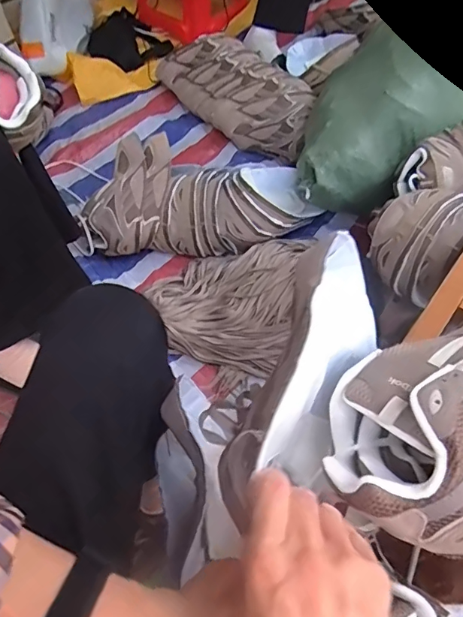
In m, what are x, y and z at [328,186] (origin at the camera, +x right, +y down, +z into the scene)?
(0.202, -0.253, 0.957)

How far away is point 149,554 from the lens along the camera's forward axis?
0.405m

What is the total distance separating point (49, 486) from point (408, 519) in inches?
10.44

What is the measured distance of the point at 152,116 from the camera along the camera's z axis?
1341 mm

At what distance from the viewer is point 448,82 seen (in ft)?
2.831

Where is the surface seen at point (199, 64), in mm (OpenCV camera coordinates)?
(-90, -690, 1307)

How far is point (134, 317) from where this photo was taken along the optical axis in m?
0.385

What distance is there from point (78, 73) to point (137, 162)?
0.686 meters

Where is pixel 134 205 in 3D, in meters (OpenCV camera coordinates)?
(-0.200, -0.213, 0.951)

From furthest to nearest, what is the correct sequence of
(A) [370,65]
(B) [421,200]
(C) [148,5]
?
(C) [148,5] → (A) [370,65] → (B) [421,200]

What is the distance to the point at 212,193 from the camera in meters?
0.970

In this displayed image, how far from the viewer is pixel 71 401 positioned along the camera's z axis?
0.365 metres

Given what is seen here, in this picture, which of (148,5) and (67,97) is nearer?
(67,97)

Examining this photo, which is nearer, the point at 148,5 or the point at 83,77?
the point at 83,77

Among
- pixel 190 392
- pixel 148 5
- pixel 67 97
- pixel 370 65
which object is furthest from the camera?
pixel 148 5

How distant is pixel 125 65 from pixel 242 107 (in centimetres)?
69.8

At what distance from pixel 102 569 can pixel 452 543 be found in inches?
8.49

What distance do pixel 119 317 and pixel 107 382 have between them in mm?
54

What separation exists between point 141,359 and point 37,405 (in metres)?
0.088

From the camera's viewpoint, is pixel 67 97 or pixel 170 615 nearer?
pixel 170 615

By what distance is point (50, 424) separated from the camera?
0.360 meters

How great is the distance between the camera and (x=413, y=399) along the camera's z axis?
1.022 ft

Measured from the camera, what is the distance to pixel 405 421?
32.0cm
